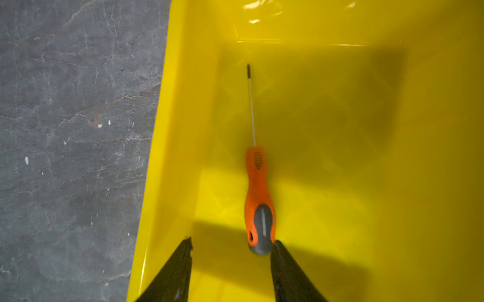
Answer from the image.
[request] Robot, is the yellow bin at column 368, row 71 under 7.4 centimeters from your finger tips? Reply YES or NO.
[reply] NO
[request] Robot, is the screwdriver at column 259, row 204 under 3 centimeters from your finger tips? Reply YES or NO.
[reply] NO
